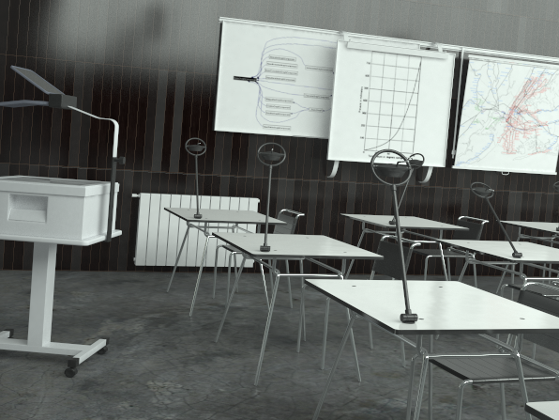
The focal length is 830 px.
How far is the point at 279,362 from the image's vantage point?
4593 mm

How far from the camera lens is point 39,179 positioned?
4278 mm

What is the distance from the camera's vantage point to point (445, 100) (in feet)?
25.5

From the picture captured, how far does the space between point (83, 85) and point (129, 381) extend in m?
3.58

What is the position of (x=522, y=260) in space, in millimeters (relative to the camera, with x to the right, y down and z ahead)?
(1317, 274, 4453)

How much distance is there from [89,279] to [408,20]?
3775 millimetres

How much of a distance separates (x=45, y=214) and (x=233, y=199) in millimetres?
3441

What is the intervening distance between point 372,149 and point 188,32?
1.96 meters

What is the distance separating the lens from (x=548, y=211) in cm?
850

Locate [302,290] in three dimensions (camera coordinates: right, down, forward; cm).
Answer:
(13, 46, 478)

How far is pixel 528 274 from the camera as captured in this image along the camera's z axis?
8.52 metres

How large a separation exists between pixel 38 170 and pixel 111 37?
1263mm

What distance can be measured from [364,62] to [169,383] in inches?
167

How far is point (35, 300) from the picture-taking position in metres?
4.27

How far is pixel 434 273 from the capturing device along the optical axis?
819 centimetres

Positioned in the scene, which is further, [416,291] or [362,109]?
[362,109]

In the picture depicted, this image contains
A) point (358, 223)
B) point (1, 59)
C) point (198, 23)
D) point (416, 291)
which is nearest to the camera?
point (416, 291)

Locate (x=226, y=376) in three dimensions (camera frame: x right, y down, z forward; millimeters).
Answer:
(-267, 841, 4265)

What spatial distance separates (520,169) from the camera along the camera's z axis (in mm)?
8267

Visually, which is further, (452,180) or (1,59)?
(452,180)

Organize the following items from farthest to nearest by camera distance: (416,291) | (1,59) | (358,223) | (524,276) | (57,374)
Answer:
(358,223)
(1,59)
(524,276)
(57,374)
(416,291)

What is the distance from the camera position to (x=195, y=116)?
24.0 ft

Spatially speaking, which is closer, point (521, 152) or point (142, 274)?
point (142, 274)
